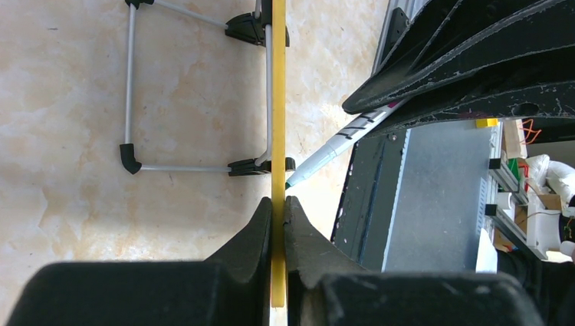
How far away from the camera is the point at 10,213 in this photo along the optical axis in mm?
219

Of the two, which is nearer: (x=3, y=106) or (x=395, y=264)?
(x=3, y=106)

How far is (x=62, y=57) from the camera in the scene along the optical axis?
24.4 centimetres

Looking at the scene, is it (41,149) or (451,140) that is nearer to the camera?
(41,149)

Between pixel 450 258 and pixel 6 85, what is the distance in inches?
28.83

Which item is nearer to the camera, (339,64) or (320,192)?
(320,192)

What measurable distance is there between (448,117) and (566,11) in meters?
0.06

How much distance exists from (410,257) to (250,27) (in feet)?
1.47

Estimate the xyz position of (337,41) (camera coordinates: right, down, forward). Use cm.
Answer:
(7.1, -17.3, 47.4)

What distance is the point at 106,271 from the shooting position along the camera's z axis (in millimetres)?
33

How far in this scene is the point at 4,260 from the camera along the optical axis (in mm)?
215

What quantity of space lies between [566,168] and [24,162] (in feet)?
12.10

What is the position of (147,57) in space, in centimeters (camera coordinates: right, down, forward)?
(-12.4, -9.3, 28.8)

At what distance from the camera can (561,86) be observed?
13.0cm

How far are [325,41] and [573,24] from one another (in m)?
0.36

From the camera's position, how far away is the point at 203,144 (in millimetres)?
320

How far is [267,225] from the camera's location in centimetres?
10.7

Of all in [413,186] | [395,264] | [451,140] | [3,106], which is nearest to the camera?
[3,106]

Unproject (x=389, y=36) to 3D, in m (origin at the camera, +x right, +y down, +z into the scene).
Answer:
(0.173, -0.214, 0.561)

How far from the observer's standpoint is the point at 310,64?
1.418ft

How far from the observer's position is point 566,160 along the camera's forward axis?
3.56m

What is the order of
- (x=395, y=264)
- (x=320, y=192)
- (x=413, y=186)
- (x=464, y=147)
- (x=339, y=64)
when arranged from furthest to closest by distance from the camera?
(x=464, y=147), (x=413, y=186), (x=395, y=264), (x=339, y=64), (x=320, y=192)
